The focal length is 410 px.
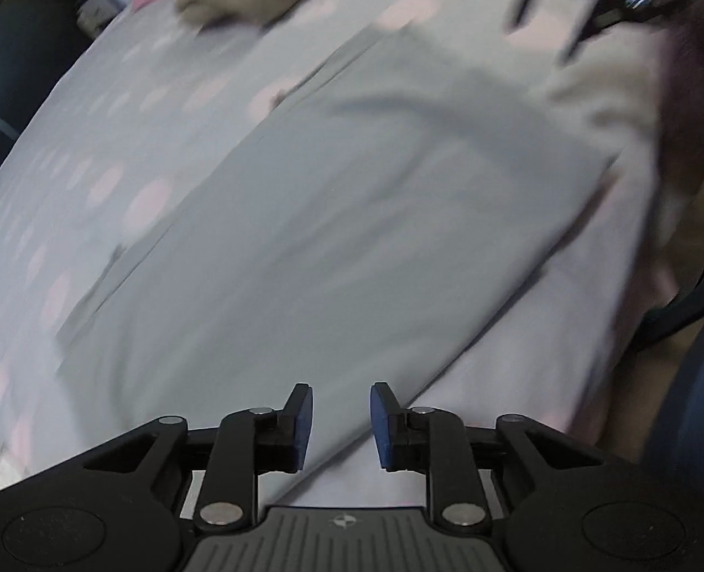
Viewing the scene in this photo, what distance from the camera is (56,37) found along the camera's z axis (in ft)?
4.446

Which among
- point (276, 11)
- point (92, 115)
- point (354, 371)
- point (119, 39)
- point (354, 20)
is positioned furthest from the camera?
point (119, 39)

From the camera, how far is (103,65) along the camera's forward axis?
761 millimetres

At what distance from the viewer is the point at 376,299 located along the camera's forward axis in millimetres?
235

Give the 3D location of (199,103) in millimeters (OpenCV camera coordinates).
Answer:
(-174, -209, 419)

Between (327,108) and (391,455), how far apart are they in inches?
11.53

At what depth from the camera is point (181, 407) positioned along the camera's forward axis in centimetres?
25.6

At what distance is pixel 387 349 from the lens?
0.720 ft

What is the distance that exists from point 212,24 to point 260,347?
551mm

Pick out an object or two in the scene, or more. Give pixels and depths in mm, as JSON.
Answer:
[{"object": "bed sheet", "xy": [81, 159], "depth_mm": 534}, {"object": "grey garment", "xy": [342, 213], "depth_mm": 270}]

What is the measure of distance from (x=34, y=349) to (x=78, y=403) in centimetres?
15.1

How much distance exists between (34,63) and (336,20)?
1.933 m

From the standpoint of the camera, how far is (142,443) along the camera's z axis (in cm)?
8.1

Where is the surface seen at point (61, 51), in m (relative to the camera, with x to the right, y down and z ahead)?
(-1.409, -1.149, 1.402)

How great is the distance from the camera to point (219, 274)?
11.49 inches

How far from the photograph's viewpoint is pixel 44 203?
1.781 ft

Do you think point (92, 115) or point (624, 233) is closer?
point (624, 233)

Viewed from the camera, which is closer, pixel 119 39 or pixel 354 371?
pixel 354 371
